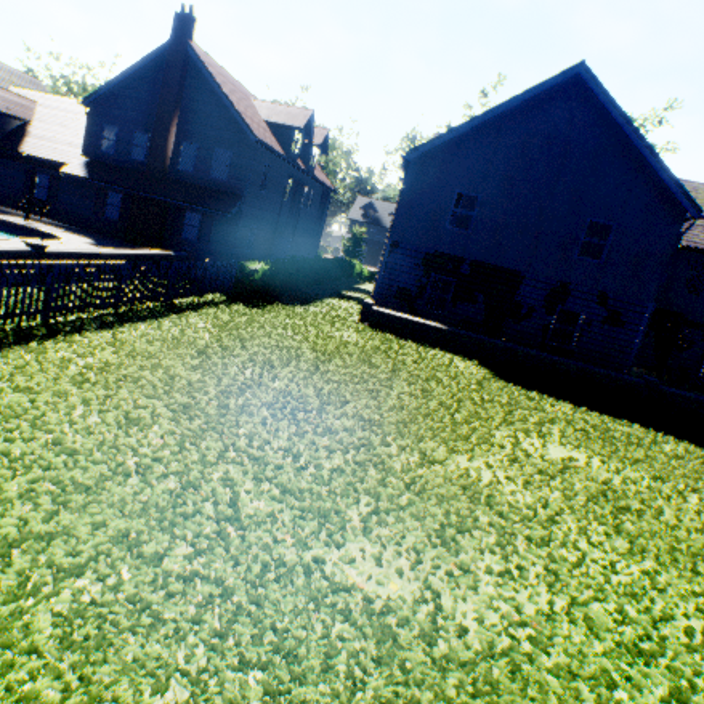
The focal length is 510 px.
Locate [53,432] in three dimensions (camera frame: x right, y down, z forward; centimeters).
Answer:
(-372, 99, 605)

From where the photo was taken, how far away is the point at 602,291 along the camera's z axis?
2109cm

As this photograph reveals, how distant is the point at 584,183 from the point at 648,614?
1798 centimetres

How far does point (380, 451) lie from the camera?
330 inches

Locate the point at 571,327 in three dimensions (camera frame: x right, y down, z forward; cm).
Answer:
(850, -104, 2149)

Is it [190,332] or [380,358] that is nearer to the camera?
[190,332]

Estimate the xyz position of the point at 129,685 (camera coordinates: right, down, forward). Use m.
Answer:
(-1.49, 2.20, 3.40)

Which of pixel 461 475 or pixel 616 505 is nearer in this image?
pixel 461 475

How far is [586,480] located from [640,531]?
1.78 m

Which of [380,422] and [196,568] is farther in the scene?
[380,422]

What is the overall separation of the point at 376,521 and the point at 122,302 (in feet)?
30.7

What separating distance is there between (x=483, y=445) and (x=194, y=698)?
7.69m

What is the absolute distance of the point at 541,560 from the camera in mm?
6717

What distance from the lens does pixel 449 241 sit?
21.6 m

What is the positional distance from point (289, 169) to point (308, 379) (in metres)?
24.5

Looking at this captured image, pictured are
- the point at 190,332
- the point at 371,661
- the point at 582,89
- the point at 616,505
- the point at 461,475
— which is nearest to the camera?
the point at 371,661

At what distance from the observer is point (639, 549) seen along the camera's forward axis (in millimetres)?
7788

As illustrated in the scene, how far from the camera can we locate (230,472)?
644cm

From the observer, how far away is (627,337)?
21.3 meters

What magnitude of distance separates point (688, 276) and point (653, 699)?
2989 cm

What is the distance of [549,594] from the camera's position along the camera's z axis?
6109mm

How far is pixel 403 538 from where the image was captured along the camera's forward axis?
6.22 m

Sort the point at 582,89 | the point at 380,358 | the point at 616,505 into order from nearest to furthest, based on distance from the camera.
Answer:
the point at 616,505 → the point at 380,358 → the point at 582,89
